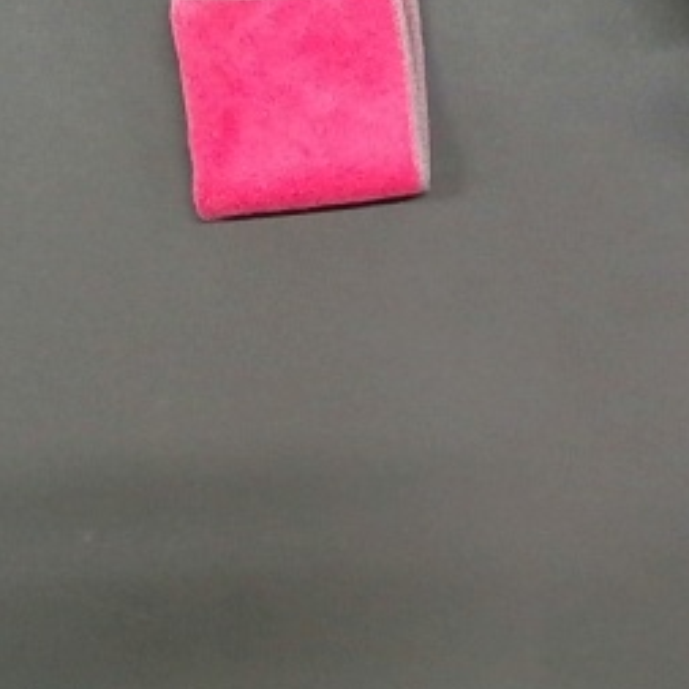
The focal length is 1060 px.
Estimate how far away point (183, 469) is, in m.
0.588
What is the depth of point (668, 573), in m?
0.591
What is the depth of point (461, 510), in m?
0.588
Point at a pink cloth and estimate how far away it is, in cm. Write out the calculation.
Location: (300, 55)
Opposite edges: (186, 100), (419, 72)
Span in the image = √((419 − 186)² + (100 − 72)²) = 235 px
True span ≈ 11.9 cm
Depth = focal length × true span ÷ span in the image = 1060 × 11.9 ÷ 235 = 53.7 cm
